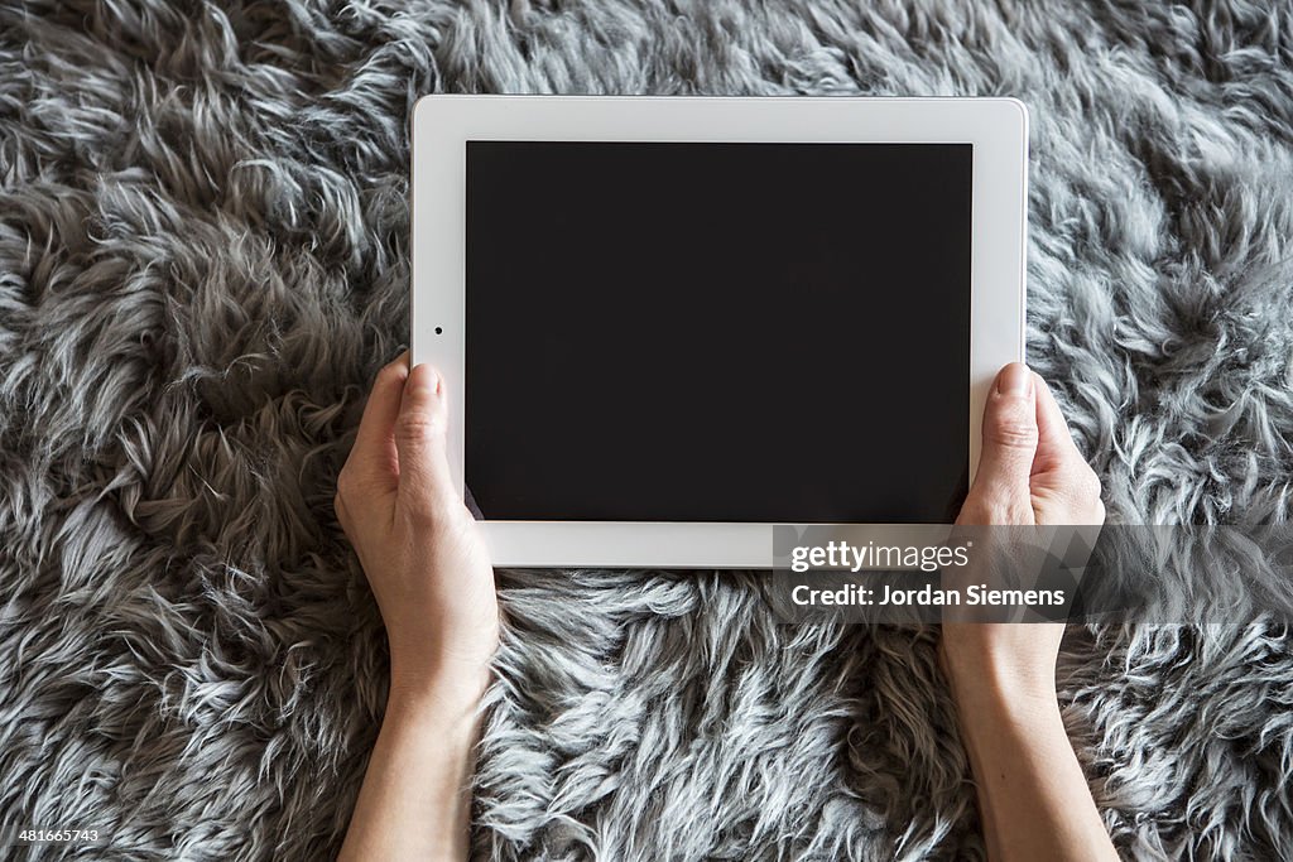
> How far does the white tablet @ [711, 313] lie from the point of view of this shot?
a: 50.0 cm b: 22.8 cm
a
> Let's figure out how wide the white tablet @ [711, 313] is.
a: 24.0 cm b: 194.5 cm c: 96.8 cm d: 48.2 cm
a
